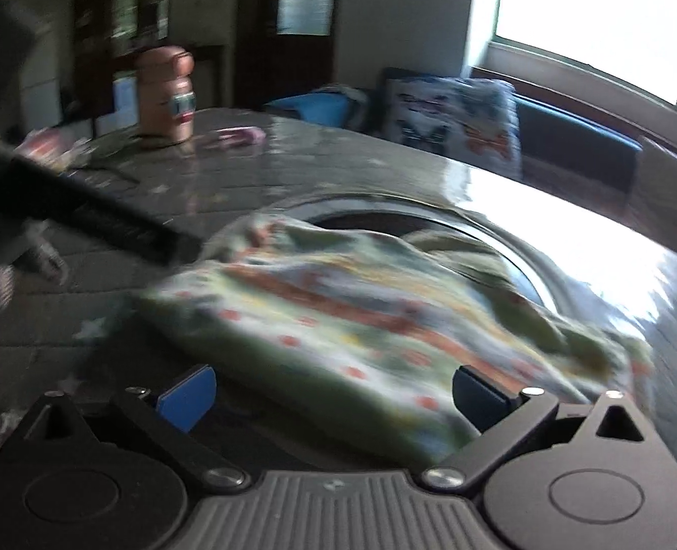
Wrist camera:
<question>At what distance from the camera does the point at column 365, row 0 appear (inches)? Just the number.</question>
<answer>66.5</answer>
<question>How far does the camera sit from the point at column 119, row 423 (inches)? Just the number.</question>
<answer>2.8</answer>
<question>I'm wondering how far the point at column 112, row 185 is from the point at column 602, row 150. Use inches. Just the number.</question>
<answer>71.6</answer>
<question>depth from camera for the point at column 112, row 185
Use inches. Just the number.</question>
<answer>14.4</answer>
